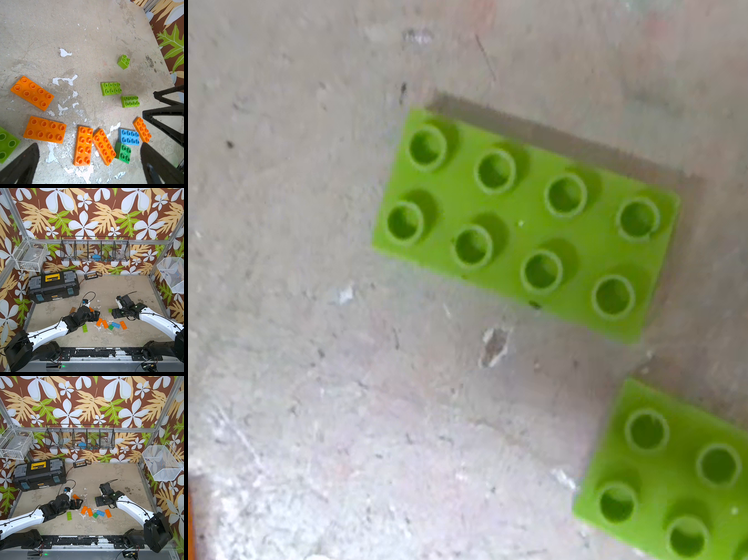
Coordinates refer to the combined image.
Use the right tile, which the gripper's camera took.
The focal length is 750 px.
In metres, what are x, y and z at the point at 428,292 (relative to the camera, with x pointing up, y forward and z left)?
(-0.003, 0.180, 0.009)

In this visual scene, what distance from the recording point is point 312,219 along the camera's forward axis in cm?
18.4

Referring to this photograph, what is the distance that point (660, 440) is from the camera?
0.526 ft

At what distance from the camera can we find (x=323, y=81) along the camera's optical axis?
0.183 meters

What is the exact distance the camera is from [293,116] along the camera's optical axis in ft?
0.606

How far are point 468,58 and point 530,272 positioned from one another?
1.97 inches

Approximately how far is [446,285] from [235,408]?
0.061 m

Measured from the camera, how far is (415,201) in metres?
0.168

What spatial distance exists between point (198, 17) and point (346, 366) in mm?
88

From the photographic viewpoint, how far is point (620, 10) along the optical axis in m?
0.171

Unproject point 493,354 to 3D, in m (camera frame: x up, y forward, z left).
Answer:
(-0.017, 0.177, -0.006)

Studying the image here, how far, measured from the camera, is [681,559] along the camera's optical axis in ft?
0.513

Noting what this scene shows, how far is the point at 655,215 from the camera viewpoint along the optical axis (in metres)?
0.156

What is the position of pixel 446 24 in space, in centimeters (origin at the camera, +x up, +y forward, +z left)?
(5.6, 17.8, 0.5)

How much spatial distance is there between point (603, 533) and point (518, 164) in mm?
82

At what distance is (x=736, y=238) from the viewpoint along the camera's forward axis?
6.58 inches
